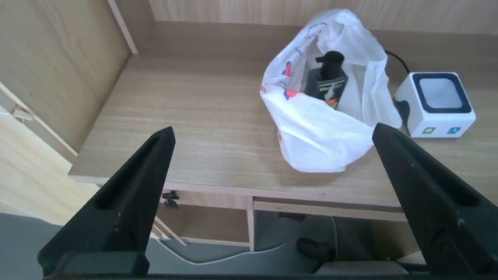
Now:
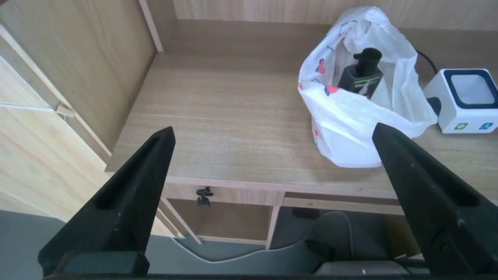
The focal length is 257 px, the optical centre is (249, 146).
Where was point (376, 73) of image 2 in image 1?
[340, 76]
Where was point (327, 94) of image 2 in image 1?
[287, 98]
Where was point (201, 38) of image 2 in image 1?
[177, 40]
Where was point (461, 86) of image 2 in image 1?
[429, 90]
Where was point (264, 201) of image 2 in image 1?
[234, 204]
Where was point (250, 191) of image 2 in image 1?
[218, 195]
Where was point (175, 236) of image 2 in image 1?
[159, 237]
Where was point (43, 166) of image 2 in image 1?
[13, 168]
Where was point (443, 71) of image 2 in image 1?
[412, 74]
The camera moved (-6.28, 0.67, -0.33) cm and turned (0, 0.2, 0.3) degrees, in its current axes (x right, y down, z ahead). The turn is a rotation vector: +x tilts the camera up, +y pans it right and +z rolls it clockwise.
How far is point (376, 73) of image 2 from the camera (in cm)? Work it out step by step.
Match in image 1: (340, 76)
Lens distortion: small
Corrected for the turn = (340, 76) rotated by (0, -0.2, -0.3) degrees = (339, 76)
Shift in x = 339 − 376 = -37 px
Pixels from centre = 339 − 249 = 90 px
Depth = (focal length × move right − pixels from centre × move ahead) ÷ shift = (257 × (-6.28) − 90 × (-0.33)) ÷ (-37) = (-1613.96 − (-29.7)) ÷ (-37) = -1584.26 ÷ (-37) = 42.8 cm
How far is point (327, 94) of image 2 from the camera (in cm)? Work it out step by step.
Match in image 1: (287, 98)
Lens distortion: small
Corrected for the turn = (287, 98) rotated by (0, -0.2, -0.3) degrees = (286, 98)
Shift in x = 286 − 327 = -41 px
Pixels from centre = 286 − 249 = 37 px
Depth = (focal length × move right − pixels from centre × move ahead) ÷ shift = (257 × (-6.28) − 37 × (-0.33)) ÷ (-41) = (-1613.96 − (-12.21)) ÷ (-41) = -1601.75 ÷ (-41) = 39.1 cm
